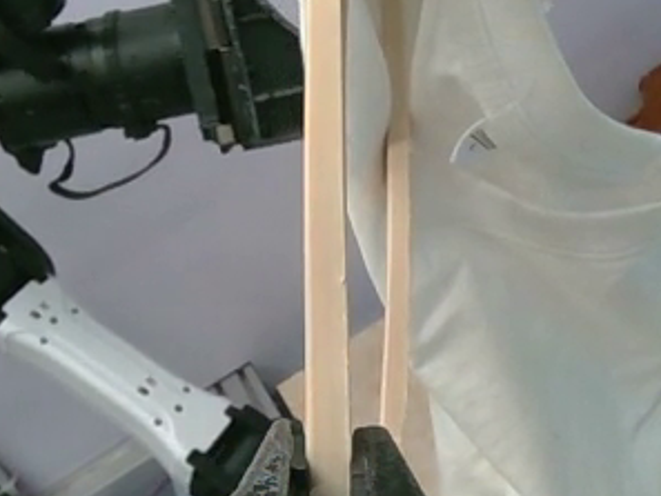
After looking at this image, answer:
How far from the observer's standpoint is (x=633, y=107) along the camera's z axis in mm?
1041

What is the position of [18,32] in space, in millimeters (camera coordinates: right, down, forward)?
(-147, -101, 424)

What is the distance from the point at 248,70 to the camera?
0.44 meters

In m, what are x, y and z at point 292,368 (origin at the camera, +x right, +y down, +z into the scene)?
(-0.044, 0.141, 1.013)

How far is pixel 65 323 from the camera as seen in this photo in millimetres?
669

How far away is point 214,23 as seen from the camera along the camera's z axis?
430 mm

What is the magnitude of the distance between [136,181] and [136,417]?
1.018 feet

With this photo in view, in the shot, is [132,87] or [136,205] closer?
[132,87]

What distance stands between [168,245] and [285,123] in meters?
0.49

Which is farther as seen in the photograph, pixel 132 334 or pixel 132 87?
pixel 132 334

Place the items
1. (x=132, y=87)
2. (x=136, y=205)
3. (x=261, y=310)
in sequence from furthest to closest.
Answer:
(x=261, y=310) → (x=136, y=205) → (x=132, y=87)

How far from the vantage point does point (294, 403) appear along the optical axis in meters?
0.91

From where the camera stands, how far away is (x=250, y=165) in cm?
91.2

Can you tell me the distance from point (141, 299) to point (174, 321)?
4.5 centimetres

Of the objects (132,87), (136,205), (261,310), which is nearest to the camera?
(132,87)

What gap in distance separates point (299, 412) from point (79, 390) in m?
0.28

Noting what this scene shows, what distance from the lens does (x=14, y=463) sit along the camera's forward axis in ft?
3.07

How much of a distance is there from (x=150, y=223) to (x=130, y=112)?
45.9 cm

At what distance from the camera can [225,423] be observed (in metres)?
0.65

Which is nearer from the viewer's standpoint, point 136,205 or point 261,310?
point 136,205

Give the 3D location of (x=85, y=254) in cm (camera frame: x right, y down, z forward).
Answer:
(-24.6, 0.8, 88.8)

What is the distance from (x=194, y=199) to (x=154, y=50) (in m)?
0.47

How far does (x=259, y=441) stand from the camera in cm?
64.2
